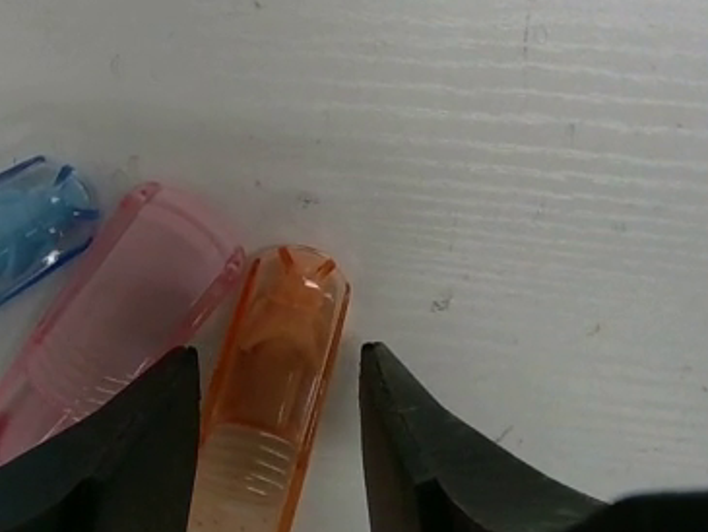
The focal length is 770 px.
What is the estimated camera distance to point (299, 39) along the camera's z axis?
0.472 ft

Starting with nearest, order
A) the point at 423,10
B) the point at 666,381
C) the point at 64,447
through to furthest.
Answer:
the point at 64,447
the point at 423,10
the point at 666,381

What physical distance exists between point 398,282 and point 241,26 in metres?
0.06

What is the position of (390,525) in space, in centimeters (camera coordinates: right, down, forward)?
(0.4, 3.2, 9.5)

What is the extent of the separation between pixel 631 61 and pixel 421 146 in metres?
0.04

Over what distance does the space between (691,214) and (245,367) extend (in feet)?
0.31

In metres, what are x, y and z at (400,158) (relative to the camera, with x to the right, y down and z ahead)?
(0.009, -0.021, 0.151)

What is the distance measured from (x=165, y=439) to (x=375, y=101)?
0.07 m

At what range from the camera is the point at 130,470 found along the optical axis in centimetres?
9.0

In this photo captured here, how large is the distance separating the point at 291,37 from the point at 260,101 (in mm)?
13

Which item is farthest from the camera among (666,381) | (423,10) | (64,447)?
(666,381)

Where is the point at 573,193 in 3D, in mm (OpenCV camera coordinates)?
(43, -14, 153)

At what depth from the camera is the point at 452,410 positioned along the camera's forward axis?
0.543 feet

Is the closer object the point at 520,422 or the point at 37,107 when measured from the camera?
the point at 37,107

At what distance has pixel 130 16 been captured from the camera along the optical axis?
0.14m

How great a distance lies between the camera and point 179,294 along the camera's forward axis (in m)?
0.15

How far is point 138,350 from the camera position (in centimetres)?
15.0

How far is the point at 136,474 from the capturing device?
0.301 ft

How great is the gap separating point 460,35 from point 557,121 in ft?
0.08

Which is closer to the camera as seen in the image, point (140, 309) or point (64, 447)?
point (64, 447)

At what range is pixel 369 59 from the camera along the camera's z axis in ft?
0.48

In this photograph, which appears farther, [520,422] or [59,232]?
[520,422]

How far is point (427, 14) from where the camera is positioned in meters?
0.14
